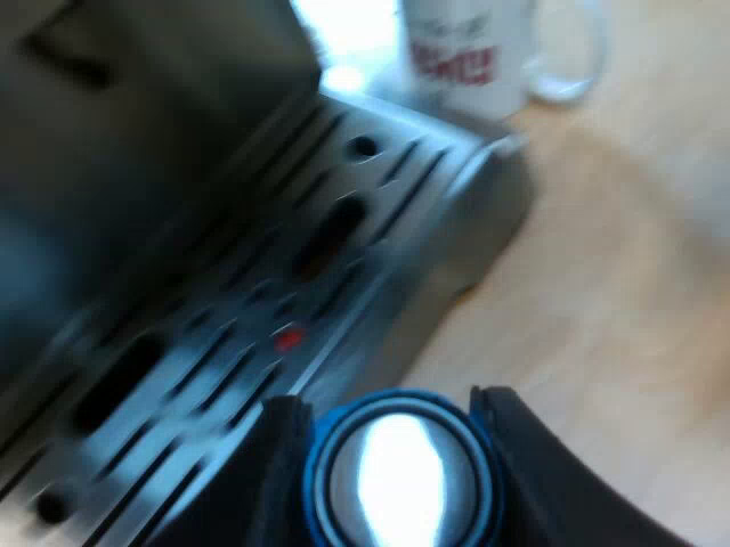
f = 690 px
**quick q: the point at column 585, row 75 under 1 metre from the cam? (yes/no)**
yes

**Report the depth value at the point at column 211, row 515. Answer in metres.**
It's about 0.080 metres away.

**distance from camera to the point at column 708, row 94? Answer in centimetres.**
About 40.8 centimetres.

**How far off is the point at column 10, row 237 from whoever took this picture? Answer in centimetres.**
Looks like 27.5 centimetres.

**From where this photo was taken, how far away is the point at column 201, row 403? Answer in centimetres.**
Roughly 28.3 centimetres.

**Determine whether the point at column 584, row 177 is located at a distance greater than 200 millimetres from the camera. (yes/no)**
yes

